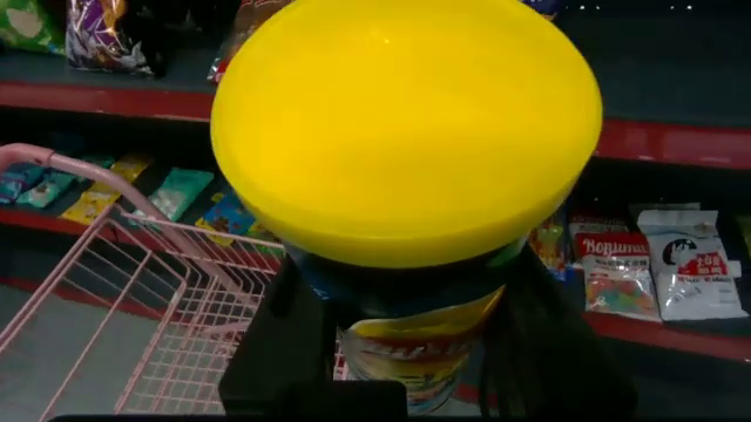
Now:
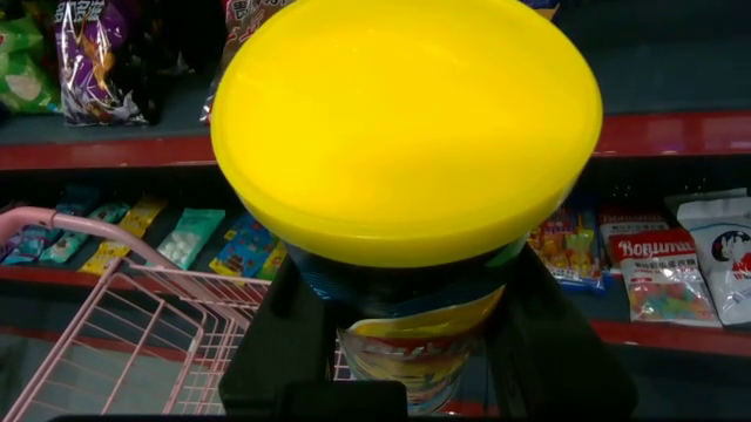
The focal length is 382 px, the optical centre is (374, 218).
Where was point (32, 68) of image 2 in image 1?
[35, 5]
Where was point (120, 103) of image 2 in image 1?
[128, 52]
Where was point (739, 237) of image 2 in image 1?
[687, 245]
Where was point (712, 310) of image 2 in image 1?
[656, 306]
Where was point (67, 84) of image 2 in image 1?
[74, 26]
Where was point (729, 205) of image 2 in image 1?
[683, 216]
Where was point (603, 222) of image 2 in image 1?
[573, 220]
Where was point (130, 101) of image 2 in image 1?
[139, 51]
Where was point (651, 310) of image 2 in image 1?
[604, 302]
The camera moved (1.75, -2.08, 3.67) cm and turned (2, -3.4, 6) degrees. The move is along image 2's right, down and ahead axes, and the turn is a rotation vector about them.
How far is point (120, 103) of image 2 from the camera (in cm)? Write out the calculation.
Match in image 1: (128, 52)
Lens distortion: small
Without the rotation = (128, 52) rotated by (-2, 3.4, -6) degrees = (147, 97)
Parallax in x = 147 - 120 = 27 px
Pixels from centre = 147 - 374 = -227 px
Depth = (focal length × move right - pixels from centre × move ahead) / parallax = (382 × 1.75 - (-227) × 3.67) / 27 = (668.5 - (-833.09)) / 27 = 1501.59 / 27 = 55.6 cm
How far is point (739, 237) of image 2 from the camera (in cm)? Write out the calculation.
Match in image 1: (687, 245)
Lens distortion: small
Without the rotation = (687, 245) rotated by (-2, 3.4, -6) degrees = (729, 224)
Parallax in y = 224 - 237 = -13 px
Pixels from centre = 224 - 218 = 6 px
Depth = (focal length × move down - pixels from centre × move ahead) / parallax = (382 × (-2.08) - 6 × 3.67) / (-13) = (-794.56 - 22.02) / (-13) = -816.58 / (-13) = 62.8 cm
